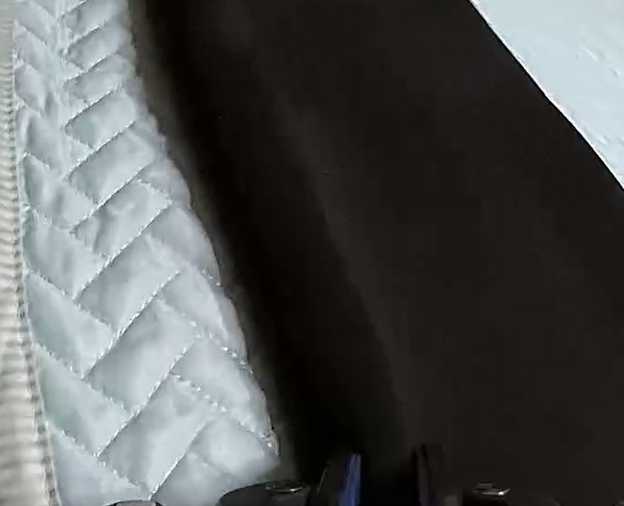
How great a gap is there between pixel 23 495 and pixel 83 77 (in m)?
0.148

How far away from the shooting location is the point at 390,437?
14.4cm

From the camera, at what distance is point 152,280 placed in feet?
0.609

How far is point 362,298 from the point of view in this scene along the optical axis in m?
0.169

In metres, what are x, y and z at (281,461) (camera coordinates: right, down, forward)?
(-0.008, 0.052, 0.165)

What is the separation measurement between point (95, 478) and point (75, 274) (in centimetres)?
5.7

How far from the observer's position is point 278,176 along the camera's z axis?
19.2 cm

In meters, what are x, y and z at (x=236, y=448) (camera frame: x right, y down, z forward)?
(-0.020, 0.048, 0.165)

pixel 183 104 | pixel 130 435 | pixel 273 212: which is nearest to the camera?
pixel 130 435

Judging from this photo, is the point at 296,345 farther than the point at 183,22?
No

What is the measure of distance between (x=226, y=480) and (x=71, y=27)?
0.181m

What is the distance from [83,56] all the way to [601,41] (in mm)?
527

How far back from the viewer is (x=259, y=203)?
19.2 centimetres

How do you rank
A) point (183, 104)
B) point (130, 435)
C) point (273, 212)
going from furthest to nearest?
1. point (183, 104)
2. point (273, 212)
3. point (130, 435)

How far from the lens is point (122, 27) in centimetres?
25.4

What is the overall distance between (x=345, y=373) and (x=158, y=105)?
0.124m

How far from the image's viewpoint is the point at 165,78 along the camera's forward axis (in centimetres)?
23.8

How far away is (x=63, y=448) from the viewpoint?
146 mm

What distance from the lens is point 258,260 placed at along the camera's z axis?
189 mm

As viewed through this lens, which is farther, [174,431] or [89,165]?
[89,165]

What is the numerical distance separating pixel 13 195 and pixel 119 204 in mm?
33

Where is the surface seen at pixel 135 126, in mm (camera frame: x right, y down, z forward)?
(-60, -42, 221)

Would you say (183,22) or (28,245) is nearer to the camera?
(28,245)
